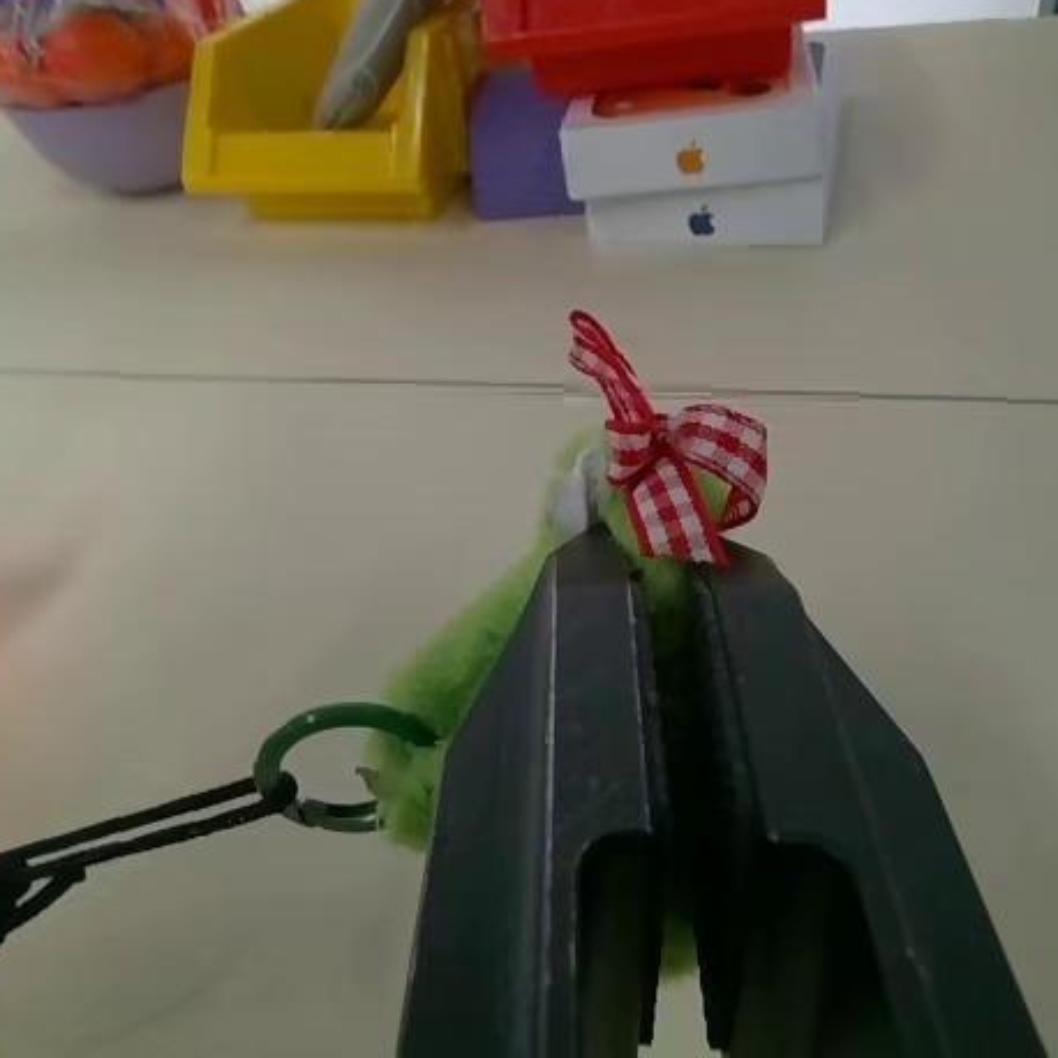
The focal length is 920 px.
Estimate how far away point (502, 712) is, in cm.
6.8
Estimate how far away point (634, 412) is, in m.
0.088
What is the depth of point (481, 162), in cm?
40.0
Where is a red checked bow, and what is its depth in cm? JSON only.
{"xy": [659, 446], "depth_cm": 8.4}
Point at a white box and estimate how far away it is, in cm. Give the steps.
Location: (740, 139)
Opposite edges: (562, 138), (825, 100)
Size in the image = sqrt((825 - 562)^2 + (138 - 100)^2) = 266 px
Real size ≈ 10.2 cm
Distance = focal length * real size / size in the image = 920 * 10.2 / 266 = 35.3 cm
